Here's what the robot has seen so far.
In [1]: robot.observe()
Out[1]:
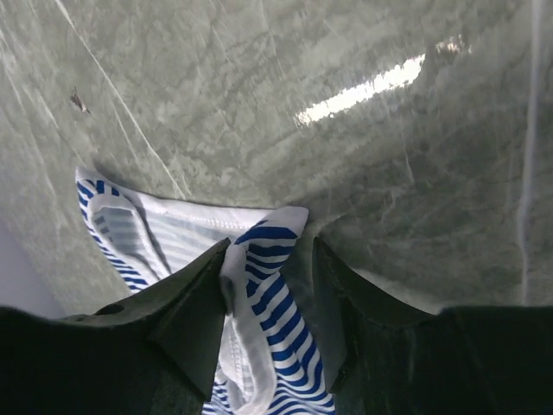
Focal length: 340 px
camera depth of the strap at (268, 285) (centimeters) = 15
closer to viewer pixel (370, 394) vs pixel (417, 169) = pixel (370, 394)
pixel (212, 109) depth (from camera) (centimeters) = 15
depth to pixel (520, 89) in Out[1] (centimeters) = 8
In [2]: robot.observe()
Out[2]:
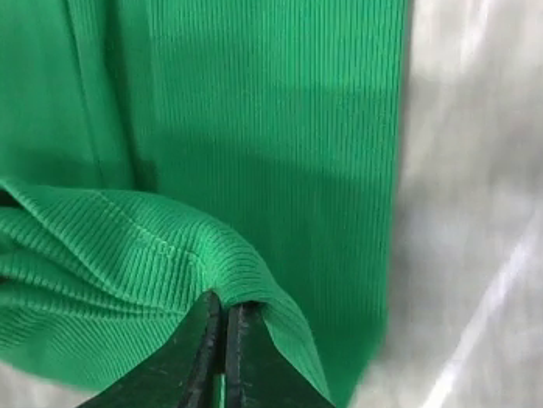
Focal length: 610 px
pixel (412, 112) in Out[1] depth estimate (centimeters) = 10
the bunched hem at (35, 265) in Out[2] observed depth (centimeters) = 17
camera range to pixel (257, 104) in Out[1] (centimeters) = 13
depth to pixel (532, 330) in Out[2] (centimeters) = 20
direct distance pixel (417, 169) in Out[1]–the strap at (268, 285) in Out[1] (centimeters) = 8
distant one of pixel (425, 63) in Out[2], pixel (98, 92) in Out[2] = pixel (98, 92) in Out[2]
